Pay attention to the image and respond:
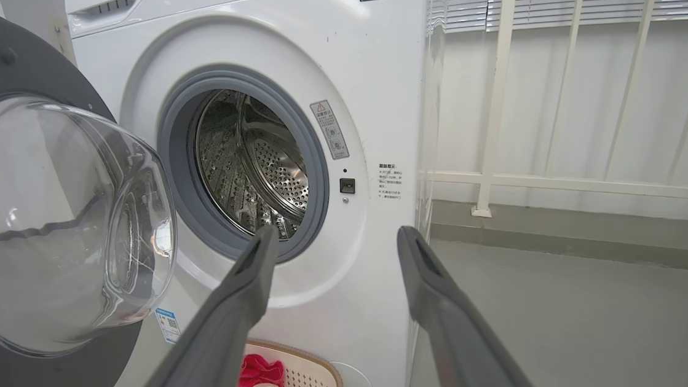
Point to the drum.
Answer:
(254, 161)

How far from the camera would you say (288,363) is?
55.2 centimetres

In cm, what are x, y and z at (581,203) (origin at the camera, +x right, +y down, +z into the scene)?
(97.7, 4.2, 128.0)

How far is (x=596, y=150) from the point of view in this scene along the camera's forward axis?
1190mm

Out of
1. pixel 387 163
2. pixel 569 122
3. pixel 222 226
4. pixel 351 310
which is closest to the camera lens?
pixel 387 163

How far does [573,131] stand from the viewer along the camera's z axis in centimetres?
119.8

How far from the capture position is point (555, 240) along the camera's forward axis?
1.109 meters

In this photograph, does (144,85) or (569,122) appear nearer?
(144,85)

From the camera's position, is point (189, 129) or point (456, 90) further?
point (456, 90)

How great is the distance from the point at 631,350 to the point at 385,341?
0.659 m

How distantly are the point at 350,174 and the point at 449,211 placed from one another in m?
1.015

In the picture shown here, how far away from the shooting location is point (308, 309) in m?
0.511

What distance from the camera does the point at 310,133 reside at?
428 mm

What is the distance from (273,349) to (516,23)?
4.412 ft

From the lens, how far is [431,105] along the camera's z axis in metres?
0.462

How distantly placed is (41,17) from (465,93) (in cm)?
182.8

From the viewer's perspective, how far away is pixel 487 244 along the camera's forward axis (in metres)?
1.196

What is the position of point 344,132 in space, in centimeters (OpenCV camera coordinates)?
(-0.1, -8.2, 41.1)
